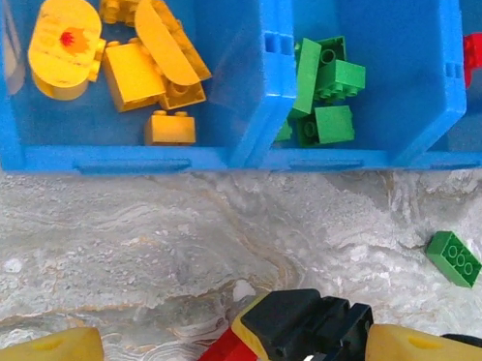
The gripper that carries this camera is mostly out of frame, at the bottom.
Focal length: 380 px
which way in the cam pic up or down so the jaws face the green brick at <340, 77>
up
lateral/vertical alignment correction for the yellow brick at <165, 131>
I need it in inches. Roughly is fine.
2 in left, then 0 in up
Guess how far the green lego at <453, 259> is from the lens. I need it in inches. Roughly is fine.
around 16 in
I'm aiming for the green brick at <340, 77>: left or right from here?
right
Tell me the sideways offset of the green lego at <453, 259> relative to the end effector. I need it in inches. Roughly is fine.
10 in right
Does the TCP fall short of the green brick at <340, 77> after 5 in along its heading?
yes
